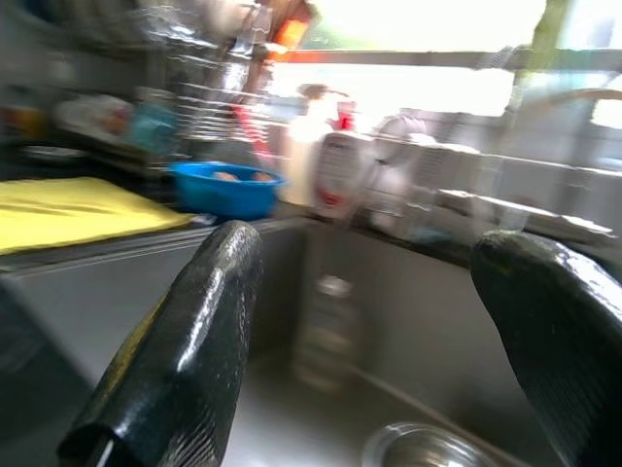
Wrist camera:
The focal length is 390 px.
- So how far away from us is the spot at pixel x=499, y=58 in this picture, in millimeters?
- 512 millimeters.
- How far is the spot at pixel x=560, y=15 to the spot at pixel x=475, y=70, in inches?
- 4.9 inches.
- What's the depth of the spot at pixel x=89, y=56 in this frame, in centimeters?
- 93.9 centimeters.
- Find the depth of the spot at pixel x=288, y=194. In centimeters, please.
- 68.7 centimeters.
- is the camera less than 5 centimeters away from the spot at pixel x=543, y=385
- Nope.
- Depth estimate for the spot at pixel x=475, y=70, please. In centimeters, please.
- 55.4 centimeters.
